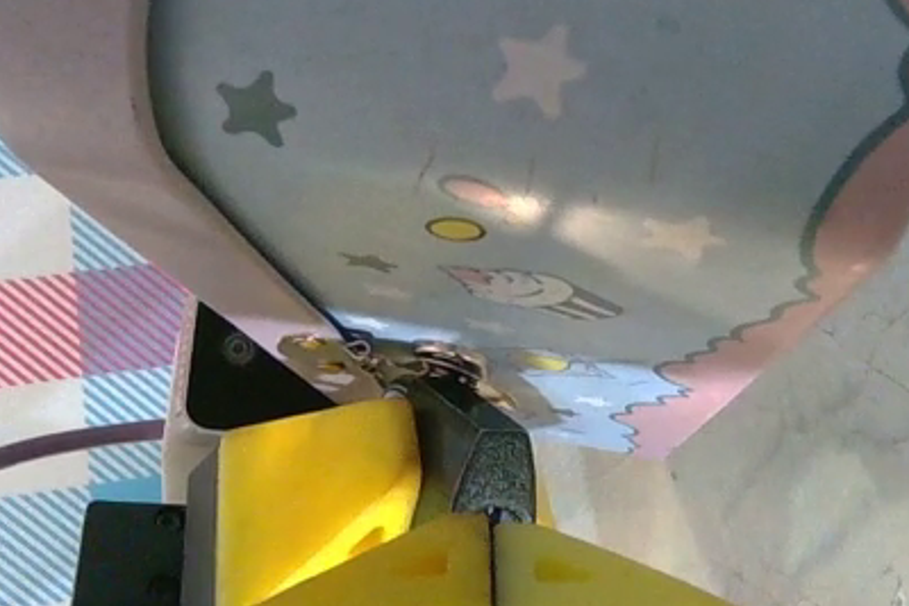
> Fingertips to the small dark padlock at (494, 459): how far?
Close to 0.026 meters.
